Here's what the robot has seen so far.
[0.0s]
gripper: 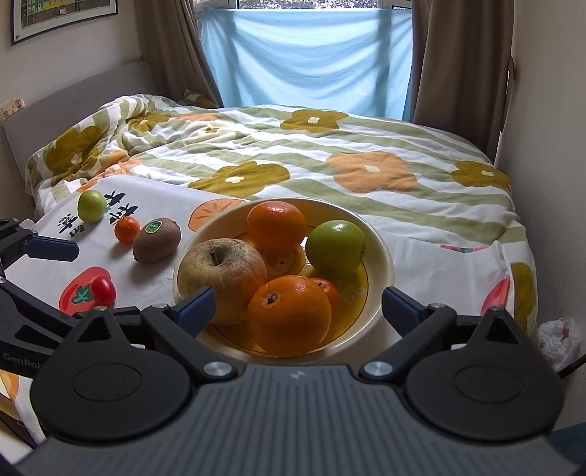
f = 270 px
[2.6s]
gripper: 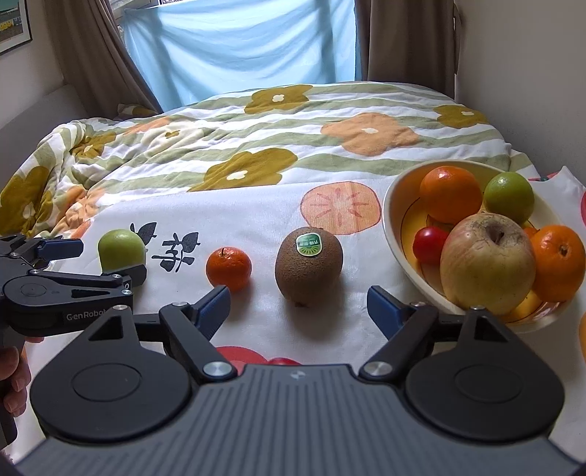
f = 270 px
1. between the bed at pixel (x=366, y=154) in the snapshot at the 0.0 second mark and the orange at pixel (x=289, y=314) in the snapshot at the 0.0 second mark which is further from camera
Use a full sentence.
From the camera's viewpoint, the farther of the bed at pixel (x=366, y=154) in the snapshot at the 0.0 second mark and the orange at pixel (x=289, y=314) in the snapshot at the 0.0 second mark is the bed.
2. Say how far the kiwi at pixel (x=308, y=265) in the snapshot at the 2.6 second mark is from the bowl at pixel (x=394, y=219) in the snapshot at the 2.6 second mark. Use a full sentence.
Between the kiwi at pixel (x=308, y=265) in the snapshot at the 2.6 second mark and the bowl at pixel (x=394, y=219) in the snapshot at the 2.6 second mark, the distance is 8.7 centimeters.
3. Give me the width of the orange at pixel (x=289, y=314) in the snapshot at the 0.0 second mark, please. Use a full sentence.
Side to side, the width of the orange at pixel (x=289, y=314) in the snapshot at the 0.0 second mark is about 5.4 centimeters.
